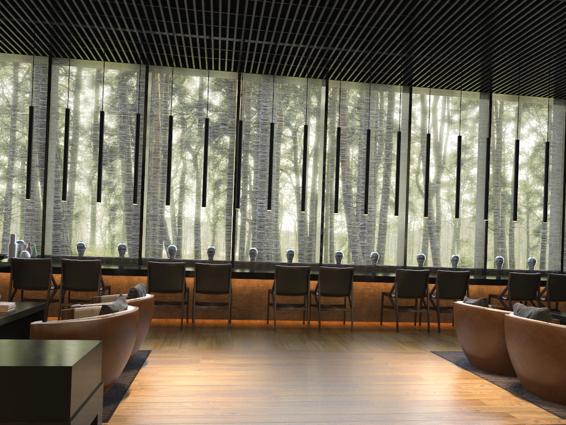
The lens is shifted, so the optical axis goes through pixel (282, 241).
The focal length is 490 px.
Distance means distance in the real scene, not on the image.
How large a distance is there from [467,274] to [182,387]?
441 centimetres

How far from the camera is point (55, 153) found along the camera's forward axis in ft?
25.7

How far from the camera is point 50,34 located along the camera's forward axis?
690 cm

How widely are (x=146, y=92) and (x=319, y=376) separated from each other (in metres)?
5.85

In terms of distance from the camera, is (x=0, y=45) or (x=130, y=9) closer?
(x=130, y=9)

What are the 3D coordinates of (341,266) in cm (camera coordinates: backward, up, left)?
(-846, -43, -102)

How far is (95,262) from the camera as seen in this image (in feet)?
19.5

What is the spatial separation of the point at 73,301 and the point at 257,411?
3886mm

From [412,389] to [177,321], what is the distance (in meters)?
3.75

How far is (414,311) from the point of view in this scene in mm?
6506

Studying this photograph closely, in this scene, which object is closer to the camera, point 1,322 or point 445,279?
point 1,322

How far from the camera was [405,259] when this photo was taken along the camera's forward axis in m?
8.55

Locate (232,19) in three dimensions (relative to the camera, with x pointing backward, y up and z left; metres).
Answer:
(-6.74, 3.06, 0.70)

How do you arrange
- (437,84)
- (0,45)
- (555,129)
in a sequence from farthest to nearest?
(555,129) → (437,84) → (0,45)

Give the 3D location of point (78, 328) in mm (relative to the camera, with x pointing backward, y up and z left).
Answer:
(-3018, -539, 1260)

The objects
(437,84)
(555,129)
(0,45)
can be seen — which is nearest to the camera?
(0,45)

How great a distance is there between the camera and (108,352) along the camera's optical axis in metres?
3.15

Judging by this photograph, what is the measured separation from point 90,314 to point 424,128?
6865mm

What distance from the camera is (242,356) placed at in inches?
186

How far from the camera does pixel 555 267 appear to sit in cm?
899

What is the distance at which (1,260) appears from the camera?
6.29 metres

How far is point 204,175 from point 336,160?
6.36 ft

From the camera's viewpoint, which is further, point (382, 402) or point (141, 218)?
point (141, 218)
